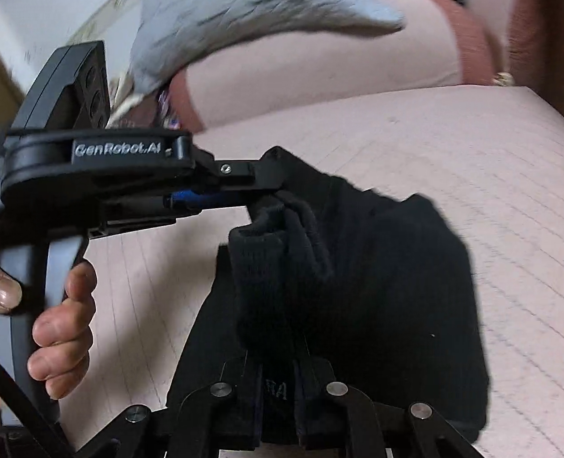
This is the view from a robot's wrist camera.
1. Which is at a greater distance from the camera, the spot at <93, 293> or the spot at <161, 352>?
spot at <93, 293>
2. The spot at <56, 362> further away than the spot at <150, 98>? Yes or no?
no
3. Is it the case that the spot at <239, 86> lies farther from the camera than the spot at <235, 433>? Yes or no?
yes
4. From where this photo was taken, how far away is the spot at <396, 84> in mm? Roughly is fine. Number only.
498
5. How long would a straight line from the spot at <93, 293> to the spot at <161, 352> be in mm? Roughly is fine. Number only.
223
